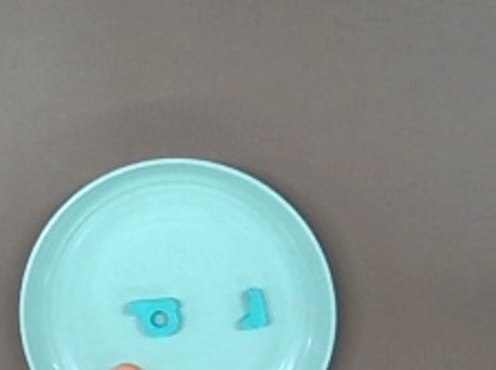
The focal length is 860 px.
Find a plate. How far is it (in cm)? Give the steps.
Location: (177, 311)
Endpoints: (20, 313), (333, 313)
Span in the image = 333 - 20 = 313 px
True span ~ 19.8 cm
Depth = focal length * true span / span in the image = 860 * 19.8 / 313 = 54.4 cm
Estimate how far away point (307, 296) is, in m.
0.540
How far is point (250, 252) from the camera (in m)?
0.545
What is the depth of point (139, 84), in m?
0.538
